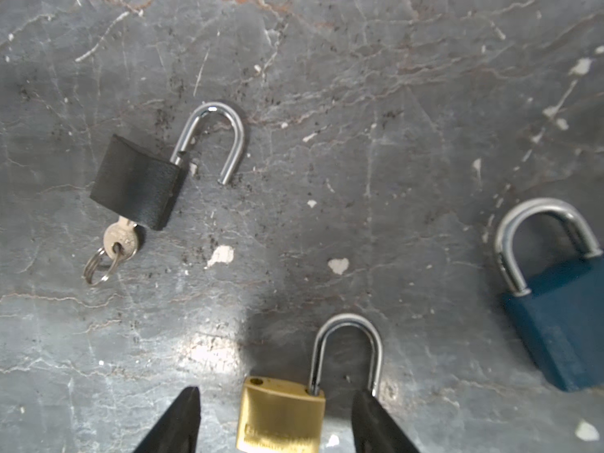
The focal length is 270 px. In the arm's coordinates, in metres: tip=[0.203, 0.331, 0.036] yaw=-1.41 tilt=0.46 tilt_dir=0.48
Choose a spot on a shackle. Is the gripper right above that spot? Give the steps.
Shackle: pixel (556, 207)
Going straight down, the gripper lands at: (283, 364)
Error right in the picture ≈ 0.098 m
Error up in the picture ≈ 0.062 m
Picture right, in the arm's axes = (cos(yaw), sin(yaw)) = (cos(-1.41), sin(-1.41)) = (0.160, -0.987)
Picture up, in the arm's axes = (-sin(yaw), cos(yaw)) = (0.987, 0.160)
Move = error right × picture right + error up × picture up = 0.098 × (0.160, -0.987) + 0.062 × (0.987, 0.160) = (0.077, -0.087) m
Target = tip + move = (0.203, 0.331) + (0.077, -0.087) = (0.280, 0.244) m
Distance to move = √(0.077² + (-0.087)²) = 0.116 m
Lined up (within 0.02 m)? 0.116 ≥ 0.02, so no
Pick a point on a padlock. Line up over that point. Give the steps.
Padlock: pixel (585, 321)
Going straight down, the gripper lands at: (283, 364)
Error right in the picture ≈ 0.105 m
Error up in the picture ≈ 0.025 m
Picture right, in the arm's axes = (cos(yaw), sin(yaw)) = (cos(-1.41), sin(-1.41)) = (0.160, -0.987)
Picture up, in the arm's axes = (-sin(yaw), cos(yaw)) = (0.987, 0.160)
Move = error right × picture right + error up × picture up = 0.105 × (0.160, -0.987) + 0.025 × (0.987, 0.160) = (0.041, -0.100) m
Target = tip + move = (0.203, 0.331) + (0.041, -0.100) = (0.244, 0.231) m
Distance to move = √(0.041² + (-0.100)²) = 0.108 m
Lined up before moving (within 0.02 m)? 0.108 ≥ 0.02, so no
